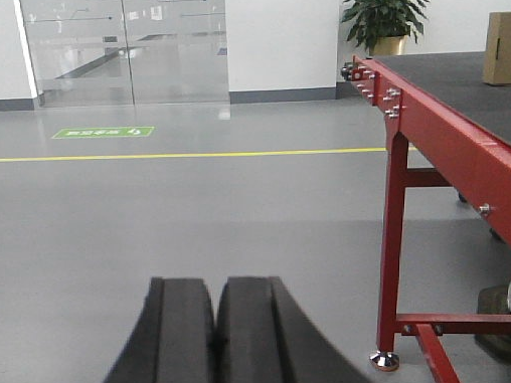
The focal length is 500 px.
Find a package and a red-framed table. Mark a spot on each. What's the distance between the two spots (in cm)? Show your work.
Package: at (508, 47), depth: about 106.3 cm
Red-framed table: at (441, 131), depth: about 88.4 cm
Difference across the image: about 29.4 cm
Depth difference = 106.3 - 88.4 = 17.9 cm
Total distance = sqrt(difference across the image^2 + depth difference^2) = sqrt(29.4^2 + 17.9^2) = 34.4 cm
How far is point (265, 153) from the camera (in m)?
3.036
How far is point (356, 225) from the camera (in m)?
2.095
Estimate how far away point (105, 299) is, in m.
1.703
